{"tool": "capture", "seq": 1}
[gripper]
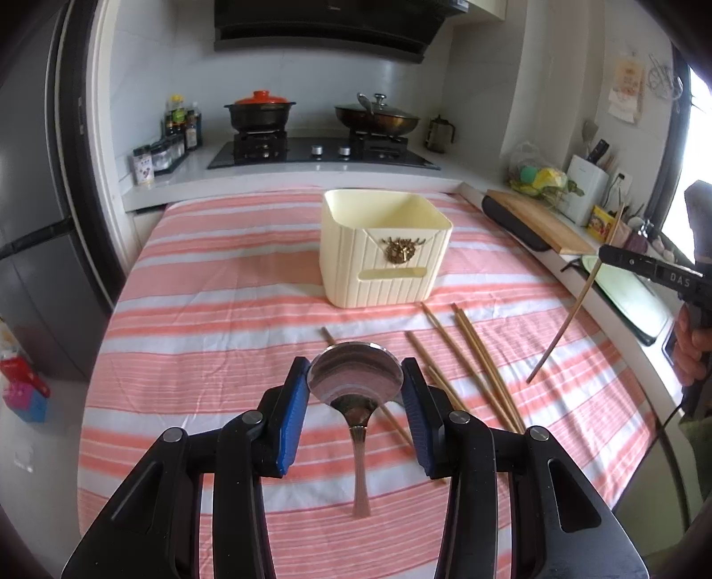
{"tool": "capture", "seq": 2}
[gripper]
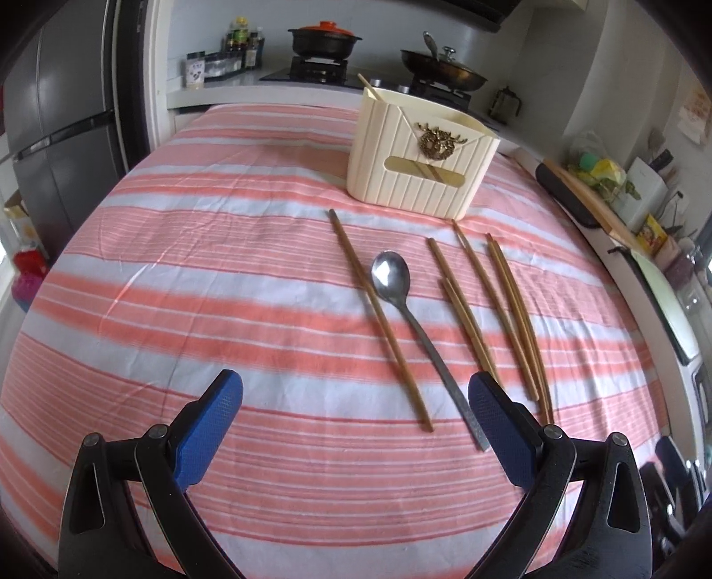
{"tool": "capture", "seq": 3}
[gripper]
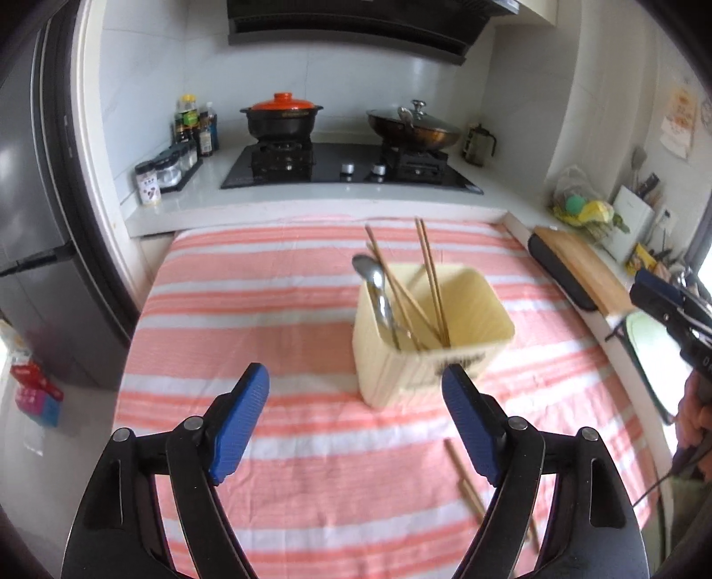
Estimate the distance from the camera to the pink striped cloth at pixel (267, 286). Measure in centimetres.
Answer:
44.7 cm, roughly.
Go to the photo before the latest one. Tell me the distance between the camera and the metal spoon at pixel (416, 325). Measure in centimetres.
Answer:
It's about 21.7 cm away.
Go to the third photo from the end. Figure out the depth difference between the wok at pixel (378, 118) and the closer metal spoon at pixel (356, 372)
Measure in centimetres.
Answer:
65.8 cm farther.
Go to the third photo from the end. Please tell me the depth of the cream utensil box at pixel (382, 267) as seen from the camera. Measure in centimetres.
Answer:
It's about 34.6 cm away.
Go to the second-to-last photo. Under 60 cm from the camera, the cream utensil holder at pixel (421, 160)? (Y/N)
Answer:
Y
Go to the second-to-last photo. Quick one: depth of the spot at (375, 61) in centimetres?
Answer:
It's roughly 86.7 cm from the lens.
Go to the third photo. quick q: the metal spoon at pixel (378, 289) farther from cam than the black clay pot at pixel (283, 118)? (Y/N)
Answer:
N
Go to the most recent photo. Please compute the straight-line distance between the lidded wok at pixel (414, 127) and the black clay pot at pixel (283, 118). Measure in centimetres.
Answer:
approx 36.5 cm
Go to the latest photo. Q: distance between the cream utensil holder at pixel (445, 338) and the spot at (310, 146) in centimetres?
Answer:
I get 71.1 cm.
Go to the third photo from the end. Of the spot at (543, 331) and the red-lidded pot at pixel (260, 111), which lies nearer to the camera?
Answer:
Pretty sure it's the spot at (543, 331).
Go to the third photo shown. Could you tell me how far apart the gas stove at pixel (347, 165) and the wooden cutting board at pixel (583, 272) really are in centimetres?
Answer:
65.5 cm or so.
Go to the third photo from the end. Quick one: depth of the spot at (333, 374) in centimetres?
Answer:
About 10.8 cm.
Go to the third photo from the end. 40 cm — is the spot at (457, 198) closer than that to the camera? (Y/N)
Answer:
N
